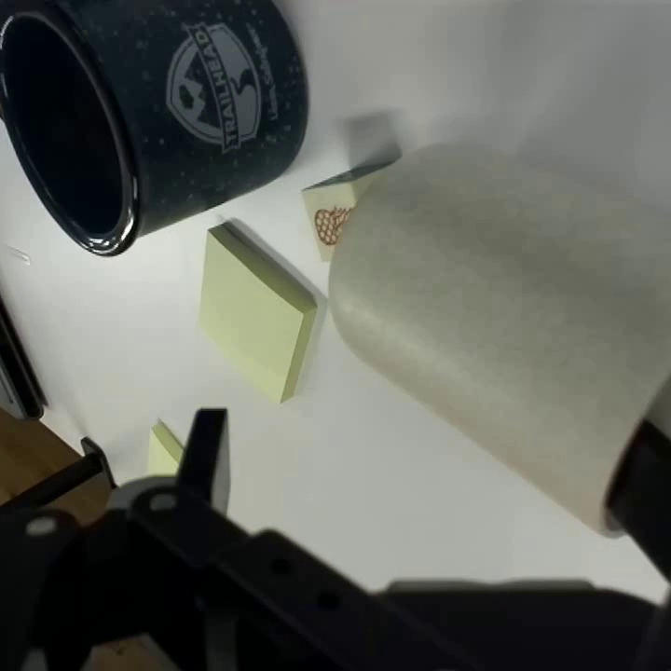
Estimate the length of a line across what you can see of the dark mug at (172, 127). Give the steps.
Physical span: about 13.3 cm
Edge pixels: (6, 127), (306, 127)
Span in the image = 306 - 6 = 300 px
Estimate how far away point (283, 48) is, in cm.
27.6
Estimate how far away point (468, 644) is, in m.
0.09
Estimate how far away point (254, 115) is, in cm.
27.2
